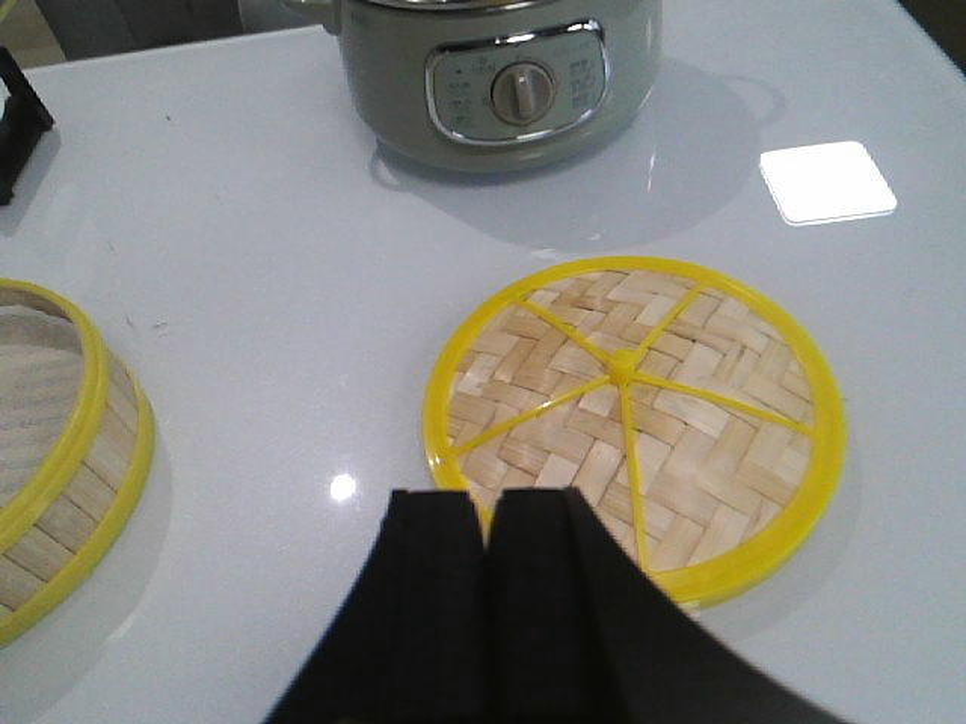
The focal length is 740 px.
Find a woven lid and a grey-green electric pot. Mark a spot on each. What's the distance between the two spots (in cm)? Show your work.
Woven lid: at (645, 383), depth ~ 38.2 cm
Grey-green electric pot: at (464, 83), depth ~ 47.8 cm
Difference in the image plane ~ 21.0 cm
Depth difference = 47.8 - 38.2 = 9.6 cm
Straight-line distance = sqrt(difference in the image plane**2 + depth difference**2) = sqrt(21.0**2 + 9.6**2) = 23.1 cm
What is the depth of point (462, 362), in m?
0.428
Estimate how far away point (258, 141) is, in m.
0.634
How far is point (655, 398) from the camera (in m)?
0.377
